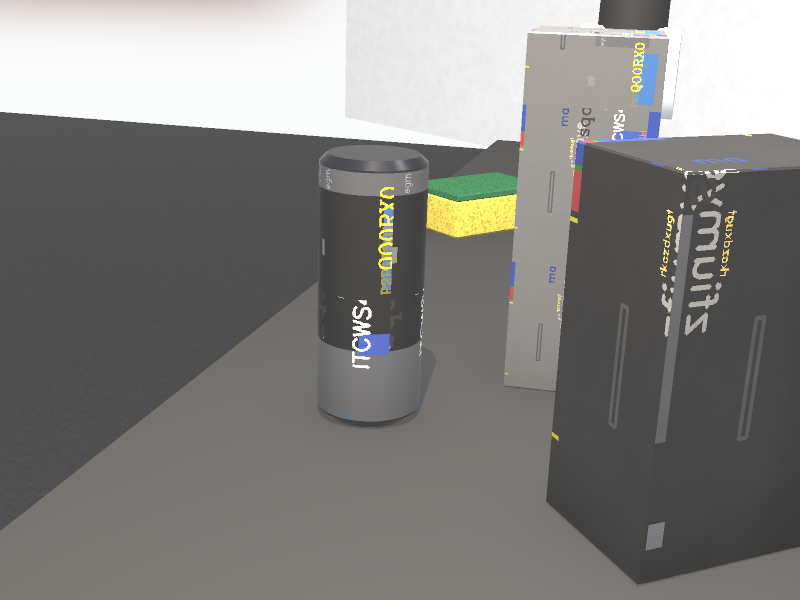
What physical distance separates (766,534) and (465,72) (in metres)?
5.05

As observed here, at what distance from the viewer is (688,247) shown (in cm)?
34.1

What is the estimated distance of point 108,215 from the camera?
3552 millimetres

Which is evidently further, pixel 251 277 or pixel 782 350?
pixel 251 277

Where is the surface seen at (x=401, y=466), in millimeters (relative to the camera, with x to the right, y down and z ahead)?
(1, 77, 467)

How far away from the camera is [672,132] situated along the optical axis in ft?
14.39

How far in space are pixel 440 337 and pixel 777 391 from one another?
11.06 inches

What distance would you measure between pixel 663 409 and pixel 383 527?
0.417 ft

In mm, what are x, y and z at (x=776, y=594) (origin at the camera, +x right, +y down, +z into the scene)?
(141, 110, 378)

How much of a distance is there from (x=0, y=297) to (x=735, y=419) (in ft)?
8.41

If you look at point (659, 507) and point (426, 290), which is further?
point (426, 290)

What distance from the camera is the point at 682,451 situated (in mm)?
369

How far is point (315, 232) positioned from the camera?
3416 millimetres

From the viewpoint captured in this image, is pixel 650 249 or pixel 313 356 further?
pixel 313 356

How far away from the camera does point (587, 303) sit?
39.4 cm

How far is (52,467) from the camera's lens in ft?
5.81

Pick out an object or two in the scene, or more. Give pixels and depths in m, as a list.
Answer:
- box (681, 352): 0.354 m

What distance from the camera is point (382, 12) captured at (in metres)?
5.70
